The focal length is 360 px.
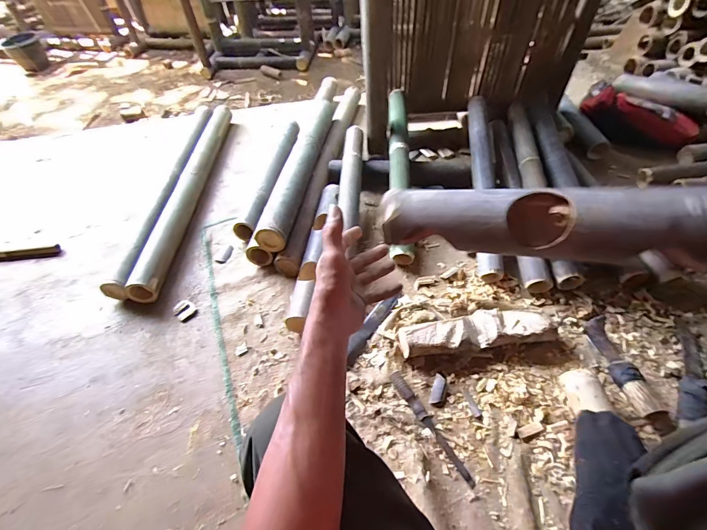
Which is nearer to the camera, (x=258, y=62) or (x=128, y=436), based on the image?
(x=128, y=436)

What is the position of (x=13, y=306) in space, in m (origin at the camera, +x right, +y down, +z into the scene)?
(-0.925, 0.115, 0.959)

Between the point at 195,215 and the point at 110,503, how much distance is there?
79.3 cm

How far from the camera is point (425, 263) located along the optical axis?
97.5 cm

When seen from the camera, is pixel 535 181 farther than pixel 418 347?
Yes

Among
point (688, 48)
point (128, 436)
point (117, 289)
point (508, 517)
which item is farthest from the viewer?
point (688, 48)

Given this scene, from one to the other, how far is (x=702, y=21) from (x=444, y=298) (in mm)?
1455

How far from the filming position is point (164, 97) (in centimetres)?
217.5

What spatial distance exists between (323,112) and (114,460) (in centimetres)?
116.4

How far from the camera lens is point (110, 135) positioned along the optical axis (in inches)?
60.89

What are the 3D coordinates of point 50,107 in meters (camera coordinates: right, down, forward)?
(-1.781, -0.918, 2.132)

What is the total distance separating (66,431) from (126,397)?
11.7 cm

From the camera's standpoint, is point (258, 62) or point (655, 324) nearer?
point (655, 324)

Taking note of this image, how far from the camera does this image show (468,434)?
0.682 m

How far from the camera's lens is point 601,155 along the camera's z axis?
119.6 centimetres

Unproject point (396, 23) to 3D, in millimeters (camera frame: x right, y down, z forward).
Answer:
(132, -749, 1166)

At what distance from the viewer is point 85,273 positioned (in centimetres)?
100.5

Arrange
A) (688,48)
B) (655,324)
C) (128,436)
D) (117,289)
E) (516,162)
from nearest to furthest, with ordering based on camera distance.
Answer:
(128,436)
(655,324)
(117,289)
(516,162)
(688,48)

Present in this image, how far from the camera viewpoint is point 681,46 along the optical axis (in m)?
1.383

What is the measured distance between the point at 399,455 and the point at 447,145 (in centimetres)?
103.3

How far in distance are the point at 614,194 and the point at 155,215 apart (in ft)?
3.697

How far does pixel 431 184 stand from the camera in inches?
45.61

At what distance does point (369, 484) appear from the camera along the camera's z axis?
0.383 metres
